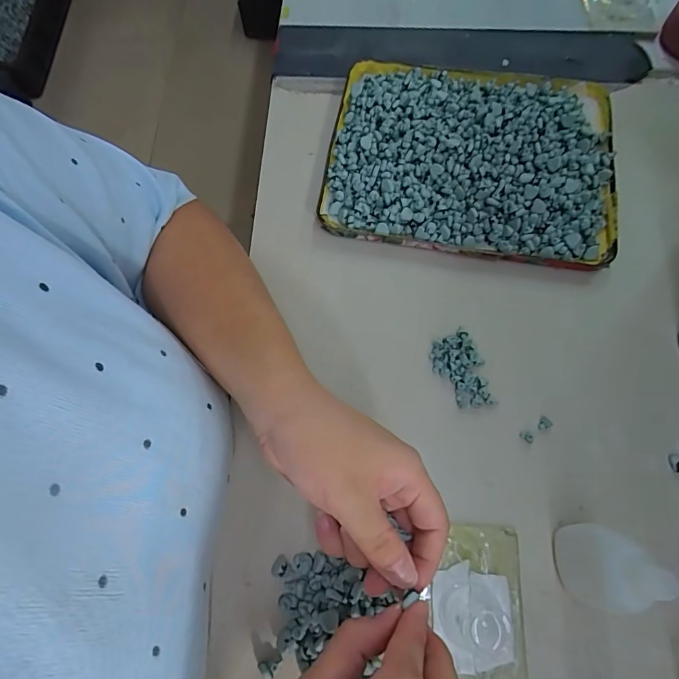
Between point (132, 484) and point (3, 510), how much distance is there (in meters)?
0.05

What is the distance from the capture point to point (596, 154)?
0.38m

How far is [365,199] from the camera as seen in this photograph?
366 mm

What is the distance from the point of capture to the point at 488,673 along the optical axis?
256 mm

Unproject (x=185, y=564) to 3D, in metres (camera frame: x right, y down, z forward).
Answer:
(-0.082, 0.120, 0.227)

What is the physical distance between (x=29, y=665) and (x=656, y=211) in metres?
0.50

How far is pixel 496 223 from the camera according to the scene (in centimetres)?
35.5

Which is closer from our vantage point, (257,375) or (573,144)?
(257,375)

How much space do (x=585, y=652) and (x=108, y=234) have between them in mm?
393

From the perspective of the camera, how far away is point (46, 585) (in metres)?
0.17

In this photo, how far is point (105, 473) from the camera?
201mm

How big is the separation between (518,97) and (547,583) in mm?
405

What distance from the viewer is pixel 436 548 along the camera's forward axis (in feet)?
0.74

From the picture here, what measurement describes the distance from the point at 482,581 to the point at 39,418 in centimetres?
26.6

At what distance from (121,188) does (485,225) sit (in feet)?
0.90

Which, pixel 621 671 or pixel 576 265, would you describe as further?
pixel 576 265

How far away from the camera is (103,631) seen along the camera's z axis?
0.610 ft

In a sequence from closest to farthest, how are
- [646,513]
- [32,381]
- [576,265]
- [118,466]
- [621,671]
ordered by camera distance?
[32,381]
[118,466]
[621,671]
[646,513]
[576,265]

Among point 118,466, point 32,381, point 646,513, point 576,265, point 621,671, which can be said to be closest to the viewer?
point 32,381

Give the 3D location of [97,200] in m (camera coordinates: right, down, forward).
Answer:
(-0.146, -0.084, 0.257)

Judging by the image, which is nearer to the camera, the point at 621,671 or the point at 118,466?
the point at 118,466

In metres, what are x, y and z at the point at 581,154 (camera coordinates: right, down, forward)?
(0.213, -0.163, 0.375)

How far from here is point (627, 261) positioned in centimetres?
34.7
